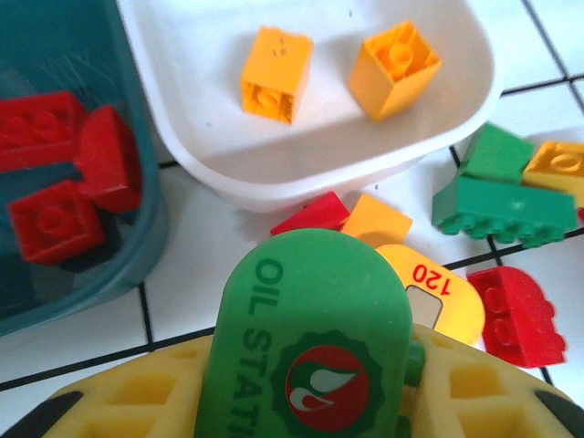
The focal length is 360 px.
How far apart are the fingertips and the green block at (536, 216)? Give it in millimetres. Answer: 158 mm.
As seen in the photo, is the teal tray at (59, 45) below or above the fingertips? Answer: Above.
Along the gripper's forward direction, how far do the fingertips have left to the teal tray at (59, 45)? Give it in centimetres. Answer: 18.9 cm.
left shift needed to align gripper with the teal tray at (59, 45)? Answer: Yes.
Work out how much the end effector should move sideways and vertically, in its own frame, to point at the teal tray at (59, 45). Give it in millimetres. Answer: Left 152 mm; up 71 mm.
